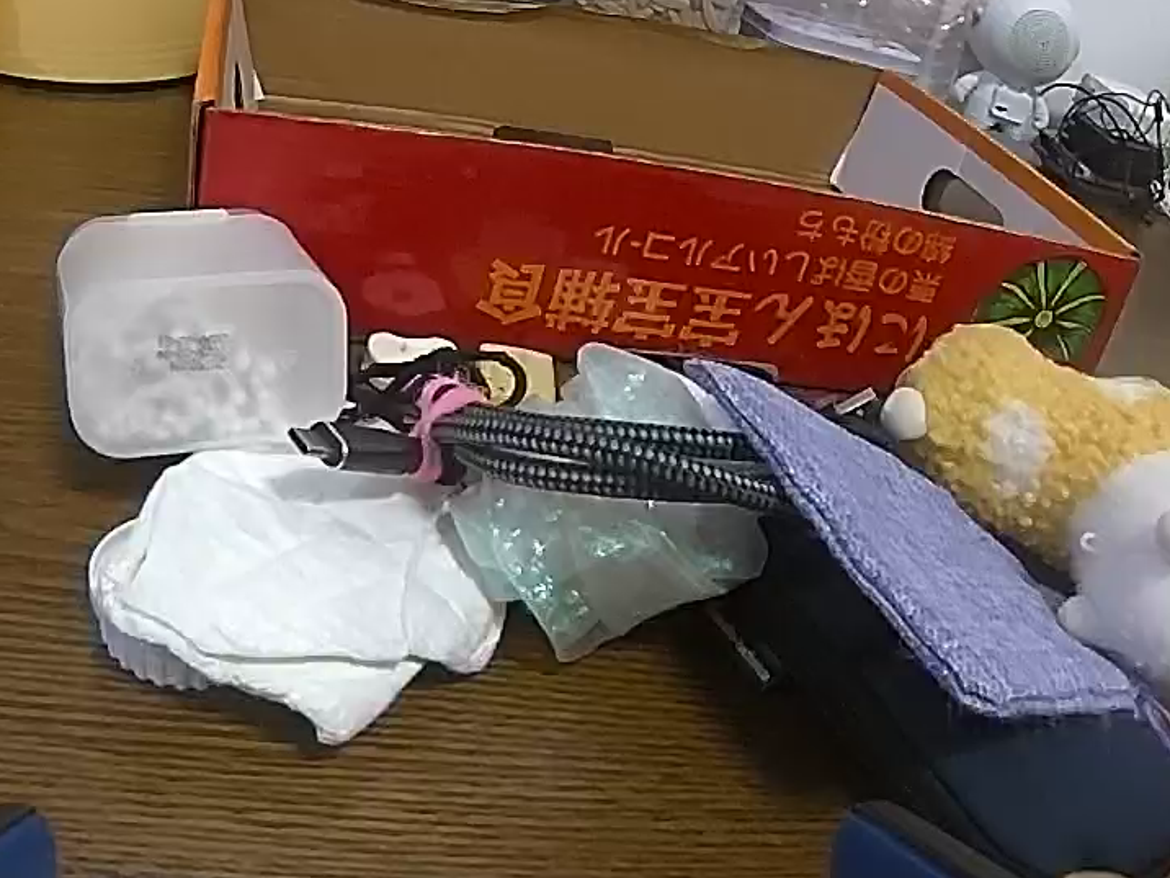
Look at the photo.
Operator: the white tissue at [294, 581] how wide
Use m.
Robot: 0.077 m
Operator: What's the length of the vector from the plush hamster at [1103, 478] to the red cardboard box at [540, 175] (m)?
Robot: 0.178 m
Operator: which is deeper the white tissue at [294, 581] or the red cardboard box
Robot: The red cardboard box
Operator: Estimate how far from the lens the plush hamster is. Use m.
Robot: 0.296 m
